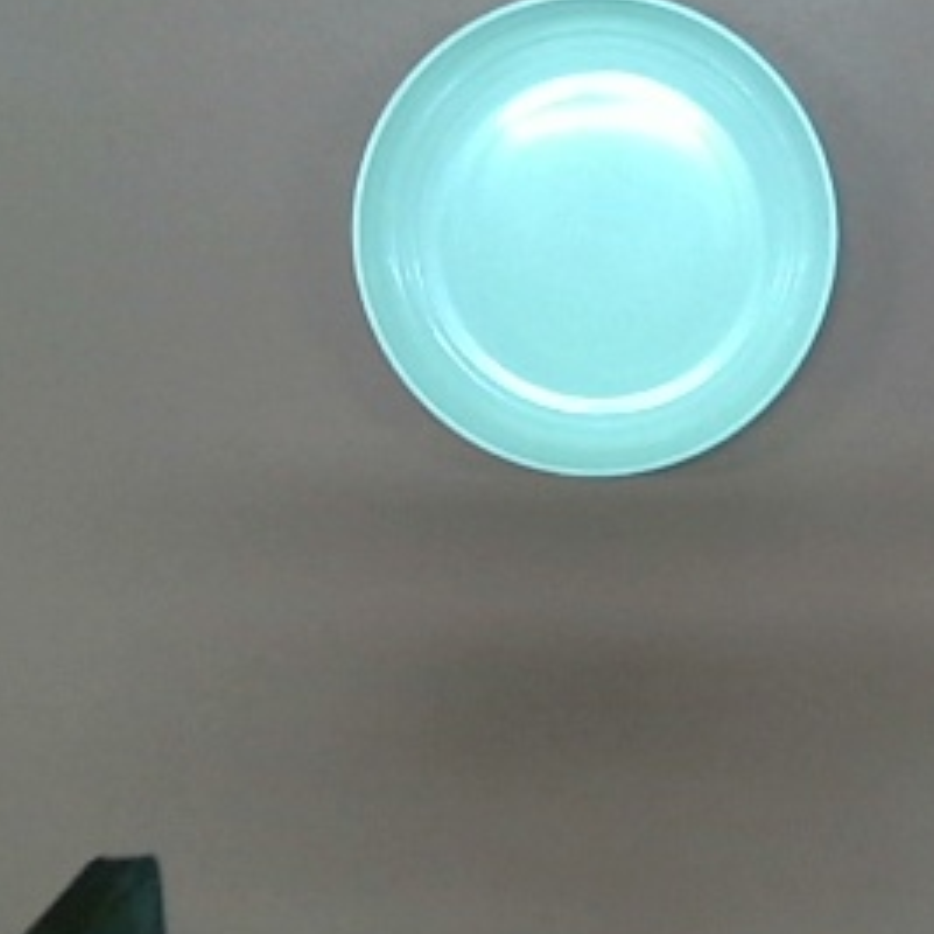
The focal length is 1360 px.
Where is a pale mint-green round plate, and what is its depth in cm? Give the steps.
Location: (592, 183)
Endpoints: (355, 232), (834, 232)
Size in the image = 834 - 355 = 479 px
Actual size ≈ 19.6 cm
Depth = focal length × actual size / size in the image = 1360 × 19.6 / 479 = 55.6 cm
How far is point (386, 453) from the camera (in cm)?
59.4
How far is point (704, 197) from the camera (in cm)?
57.0
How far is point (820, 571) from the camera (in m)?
0.595
